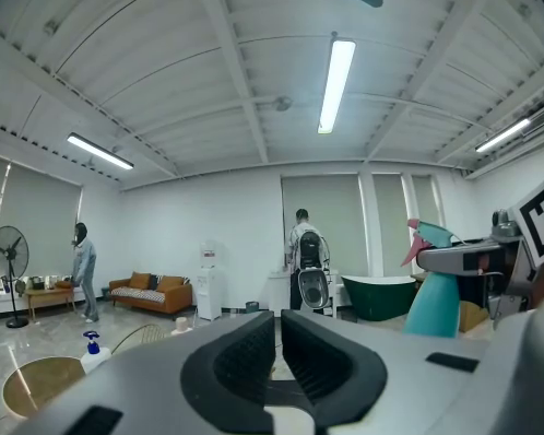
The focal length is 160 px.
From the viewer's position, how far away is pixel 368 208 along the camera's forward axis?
280.5 centimetres

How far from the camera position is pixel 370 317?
6.436 feet

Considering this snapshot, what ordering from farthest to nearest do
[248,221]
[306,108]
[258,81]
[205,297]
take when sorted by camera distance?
[248,221] > [205,297] > [306,108] > [258,81]

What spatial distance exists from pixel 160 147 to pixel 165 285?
8.268 feet

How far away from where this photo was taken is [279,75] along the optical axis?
4.683ft

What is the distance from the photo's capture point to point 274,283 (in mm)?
2275

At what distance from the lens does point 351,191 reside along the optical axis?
9.796 ft

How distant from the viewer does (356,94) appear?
1.418 m

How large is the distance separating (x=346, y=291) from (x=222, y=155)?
10.467 ft

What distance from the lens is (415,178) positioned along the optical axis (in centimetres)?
284.8

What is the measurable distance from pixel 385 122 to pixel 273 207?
226.5 centimetres

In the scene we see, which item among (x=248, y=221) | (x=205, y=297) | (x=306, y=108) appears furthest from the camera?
(x=248, y=221)

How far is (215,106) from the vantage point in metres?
1.750

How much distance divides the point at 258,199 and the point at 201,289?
73.21 inches

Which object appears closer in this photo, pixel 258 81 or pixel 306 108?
pixel 258 81

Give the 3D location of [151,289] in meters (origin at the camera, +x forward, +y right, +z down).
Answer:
(2.722, -2.441, 1.420)

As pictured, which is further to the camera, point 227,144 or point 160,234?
point 160,234

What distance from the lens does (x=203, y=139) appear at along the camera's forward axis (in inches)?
94.83

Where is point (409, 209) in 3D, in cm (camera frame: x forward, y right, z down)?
(274.6, 274.0, -19.2)

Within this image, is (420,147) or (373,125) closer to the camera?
(373,125)

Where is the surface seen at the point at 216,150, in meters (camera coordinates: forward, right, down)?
(2.742, -0.971, -1.195)

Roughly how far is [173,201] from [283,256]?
2.528m

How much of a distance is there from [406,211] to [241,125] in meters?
3.398
